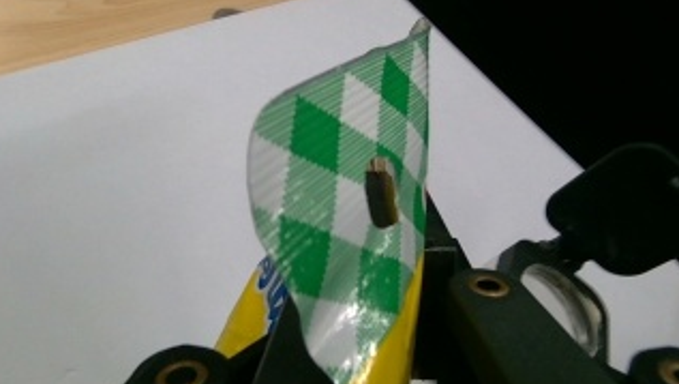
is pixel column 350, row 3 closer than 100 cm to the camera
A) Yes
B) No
A)
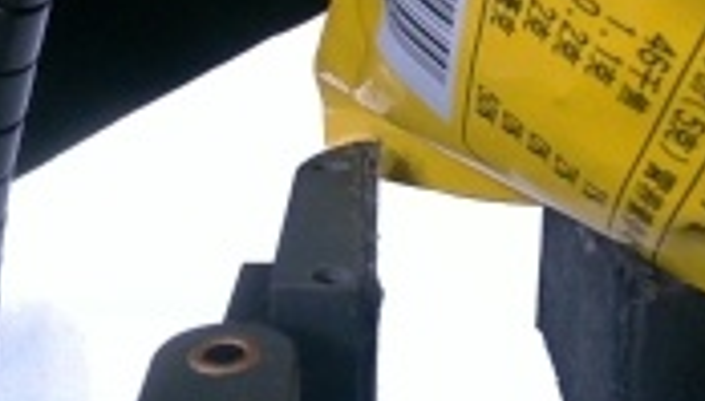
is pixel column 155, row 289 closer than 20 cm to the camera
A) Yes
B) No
B)
